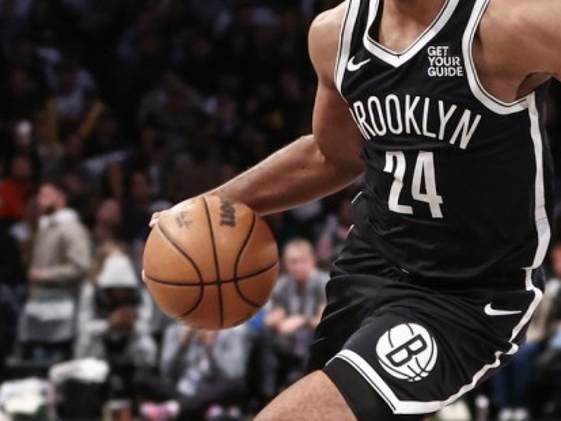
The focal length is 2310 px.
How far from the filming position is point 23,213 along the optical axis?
17.9 metres

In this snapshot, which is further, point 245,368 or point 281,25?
point 281,25

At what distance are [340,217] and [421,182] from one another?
11.9 meters

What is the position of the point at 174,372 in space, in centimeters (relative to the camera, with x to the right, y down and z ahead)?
(-73, 112, 1592)

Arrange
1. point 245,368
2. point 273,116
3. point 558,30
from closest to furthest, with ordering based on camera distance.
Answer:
point 558,30 < point 245,368 < point 273,116

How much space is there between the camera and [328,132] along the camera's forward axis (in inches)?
205

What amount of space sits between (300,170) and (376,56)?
1.50ft

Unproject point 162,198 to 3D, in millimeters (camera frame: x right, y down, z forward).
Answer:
(-908, -89, 17790)

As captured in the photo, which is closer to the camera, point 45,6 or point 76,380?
point 76,380

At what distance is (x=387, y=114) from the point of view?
4.88 metres

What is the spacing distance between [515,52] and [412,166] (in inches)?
12.9

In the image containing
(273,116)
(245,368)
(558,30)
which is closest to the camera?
(558,30)

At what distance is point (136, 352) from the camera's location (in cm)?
1604

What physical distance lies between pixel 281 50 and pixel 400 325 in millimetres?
14594

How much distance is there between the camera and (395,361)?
4681mm

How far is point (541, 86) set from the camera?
4956 millimetres

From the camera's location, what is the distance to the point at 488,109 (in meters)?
4.84

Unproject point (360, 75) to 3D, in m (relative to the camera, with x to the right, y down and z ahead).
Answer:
(0.17, -0.29, 4.92)

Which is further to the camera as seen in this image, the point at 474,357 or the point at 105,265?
the point at 105,265

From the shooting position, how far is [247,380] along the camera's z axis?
15613 millimetres

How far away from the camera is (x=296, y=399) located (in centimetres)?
455

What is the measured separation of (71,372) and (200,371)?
929mm

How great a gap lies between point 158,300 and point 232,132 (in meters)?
13.7
